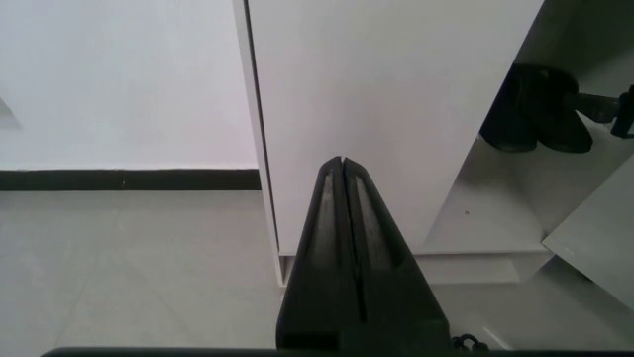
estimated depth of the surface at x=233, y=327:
55.8 centimetres.
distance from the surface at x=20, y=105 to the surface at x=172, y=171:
27.8 centimetres.
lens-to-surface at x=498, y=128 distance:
40.4 centimetres.
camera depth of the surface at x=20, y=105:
57.2 centimetres.
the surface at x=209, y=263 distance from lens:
62.4 centimetres.
